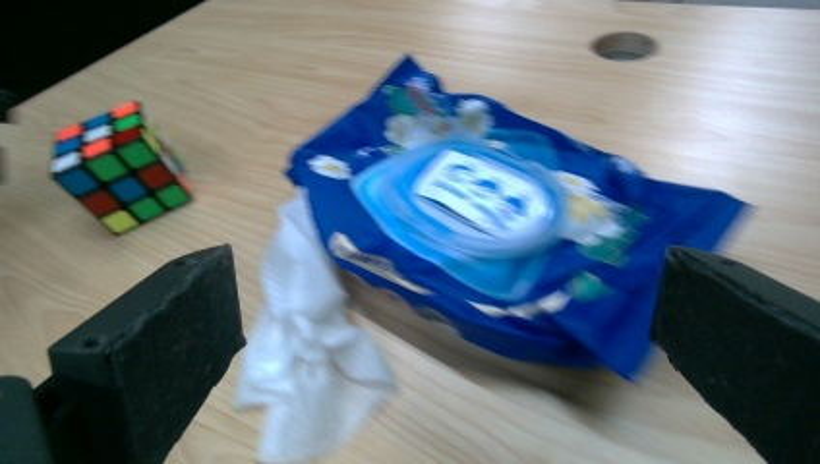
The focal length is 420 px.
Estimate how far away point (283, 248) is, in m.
0.204
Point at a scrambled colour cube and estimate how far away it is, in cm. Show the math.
Location: (115, 163)
Edge pixels: (92, 118), (141, 223)
Apparent size = √((141 - 92)² + (223 - 118)²) = 116 px
Actual size ≈ 7.5 cm
Distance = focal length · actual size / apparent size = 420 · 7.5 / 116 = 27.2 cm
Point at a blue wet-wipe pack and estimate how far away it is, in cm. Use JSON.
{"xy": [511, 227], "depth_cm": 20.0}
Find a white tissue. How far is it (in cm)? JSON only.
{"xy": [318, 376], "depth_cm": 18.0}
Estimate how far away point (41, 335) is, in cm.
24.0
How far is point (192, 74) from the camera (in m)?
0.436
